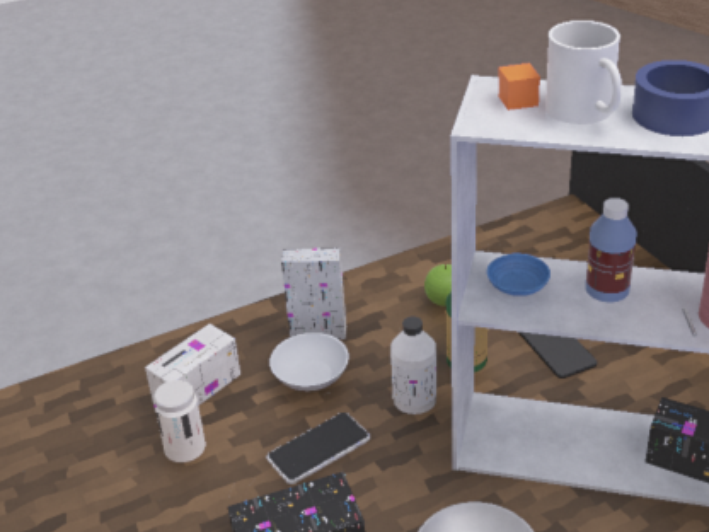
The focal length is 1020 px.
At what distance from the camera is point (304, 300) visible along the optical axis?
170.0 cm

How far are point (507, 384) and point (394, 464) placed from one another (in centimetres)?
24.4

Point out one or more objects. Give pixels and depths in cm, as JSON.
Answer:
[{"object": "bowl", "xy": [309, 360], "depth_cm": 170.5}, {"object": "jar", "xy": [179, 422], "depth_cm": 149.0}, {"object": "box", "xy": [697, 444], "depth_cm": 141.0}]

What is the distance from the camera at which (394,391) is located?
159.7cm

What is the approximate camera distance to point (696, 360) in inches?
65.12

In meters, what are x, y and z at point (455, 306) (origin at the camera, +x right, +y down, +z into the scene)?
(0.131, 0.052, 1.318)

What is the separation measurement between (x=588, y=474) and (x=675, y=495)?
122 mm

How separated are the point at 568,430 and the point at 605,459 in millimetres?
75

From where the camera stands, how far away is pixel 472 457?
1508 mm

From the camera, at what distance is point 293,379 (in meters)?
1.670

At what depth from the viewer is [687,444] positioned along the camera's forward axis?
4.655ft

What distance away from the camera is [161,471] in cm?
153.4

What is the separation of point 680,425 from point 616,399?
0.564ft

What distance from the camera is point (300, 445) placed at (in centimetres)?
154.7

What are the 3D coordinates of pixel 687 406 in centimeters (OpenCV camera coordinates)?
(47.8, 20.2, 145.8)
